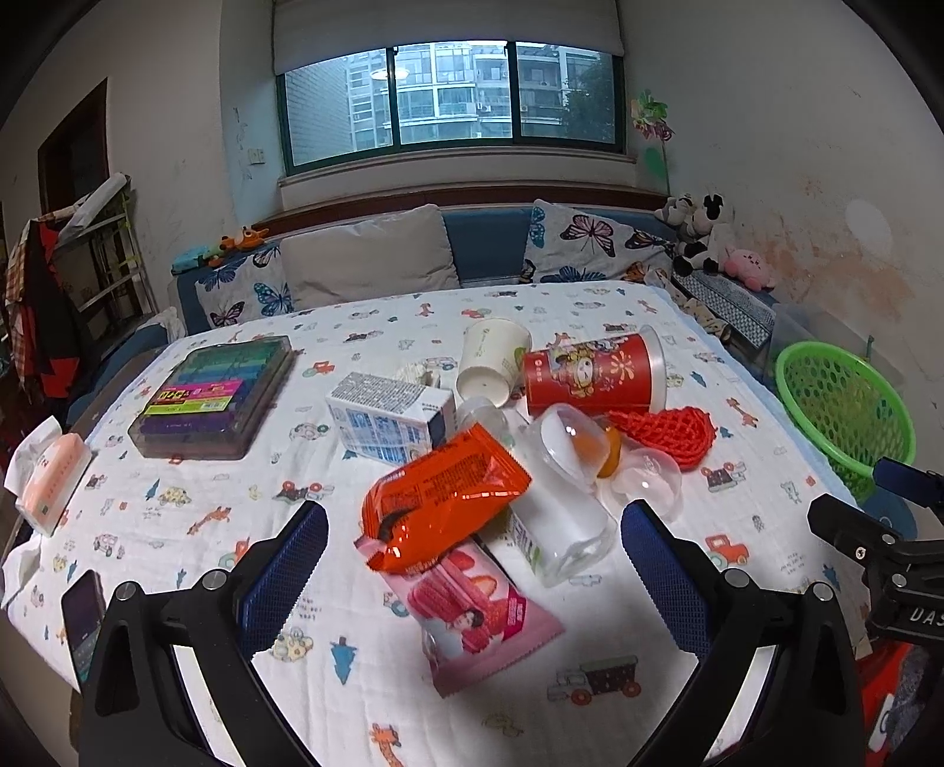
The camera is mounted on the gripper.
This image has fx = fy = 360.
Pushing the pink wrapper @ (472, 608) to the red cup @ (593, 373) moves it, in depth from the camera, farther
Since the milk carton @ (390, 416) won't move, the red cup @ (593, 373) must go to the left in the image to meet it.
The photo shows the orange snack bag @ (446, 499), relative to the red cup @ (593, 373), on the left.
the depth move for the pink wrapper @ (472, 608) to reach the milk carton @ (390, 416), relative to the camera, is farther
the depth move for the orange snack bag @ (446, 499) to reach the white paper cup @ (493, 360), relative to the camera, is farther
